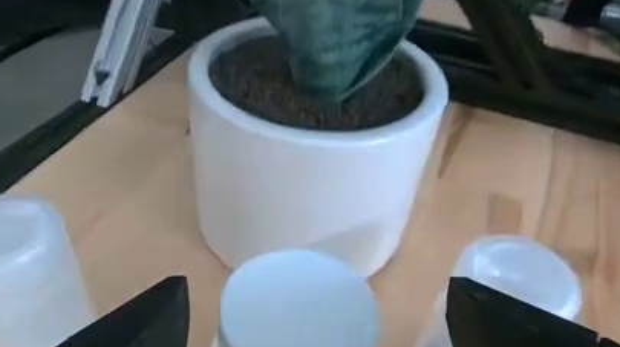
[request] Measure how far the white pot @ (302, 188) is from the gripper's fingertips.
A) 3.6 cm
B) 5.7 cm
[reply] B)
